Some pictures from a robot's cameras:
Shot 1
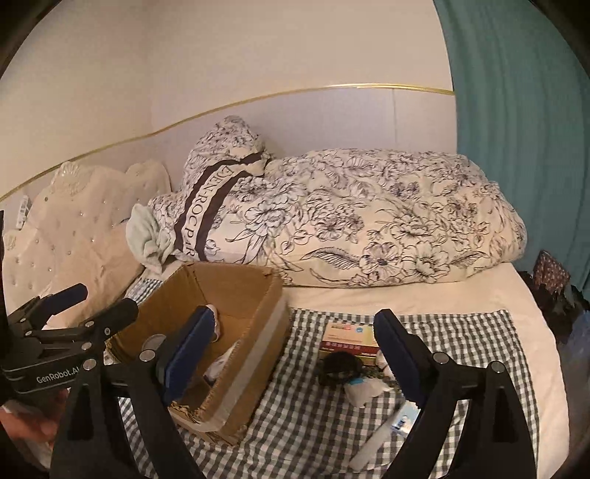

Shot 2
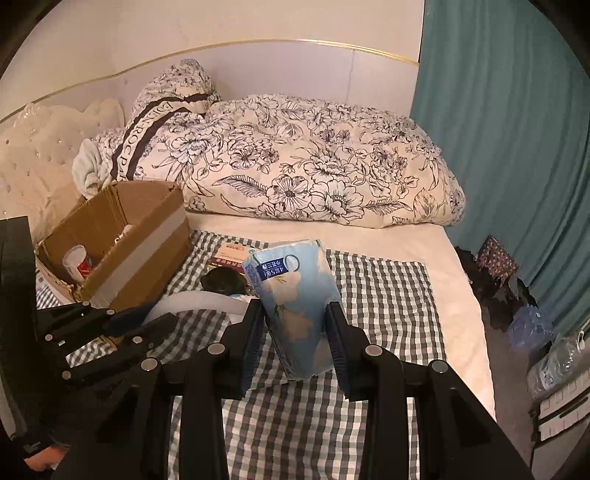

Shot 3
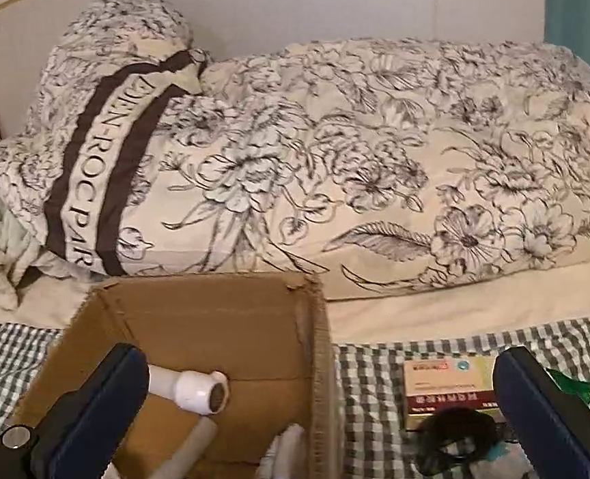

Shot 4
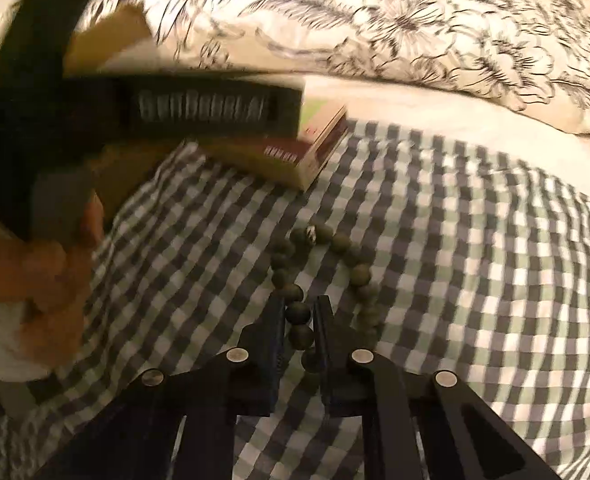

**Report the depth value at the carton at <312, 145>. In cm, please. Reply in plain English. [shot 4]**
The depth is 17.3 cm.

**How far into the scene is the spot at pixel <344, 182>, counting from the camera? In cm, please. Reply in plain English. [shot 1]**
That's 65.5 cm.

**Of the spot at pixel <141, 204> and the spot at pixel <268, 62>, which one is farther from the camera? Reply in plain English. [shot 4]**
The spot at pixel <268, 62> sits farther back.

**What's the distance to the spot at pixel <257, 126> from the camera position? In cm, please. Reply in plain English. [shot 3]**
That's 57.3 cm.

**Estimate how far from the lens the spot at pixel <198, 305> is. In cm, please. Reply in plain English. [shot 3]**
It's 39.0 cm away.

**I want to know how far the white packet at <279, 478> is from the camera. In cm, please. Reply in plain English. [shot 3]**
Approximately 23.7 cm.

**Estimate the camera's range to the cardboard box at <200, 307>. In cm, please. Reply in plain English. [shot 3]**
The depth is 39.2 cm.

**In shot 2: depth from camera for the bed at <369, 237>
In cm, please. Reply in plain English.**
Its depth is about 53.3 cm.

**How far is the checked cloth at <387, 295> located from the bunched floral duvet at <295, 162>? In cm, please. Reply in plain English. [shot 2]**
That's roughly 36.7 cm.

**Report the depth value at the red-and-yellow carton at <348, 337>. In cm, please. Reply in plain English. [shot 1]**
Looks like 38.0 cm.

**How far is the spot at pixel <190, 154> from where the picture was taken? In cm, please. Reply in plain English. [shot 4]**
Somewhere near 22.7 cm.

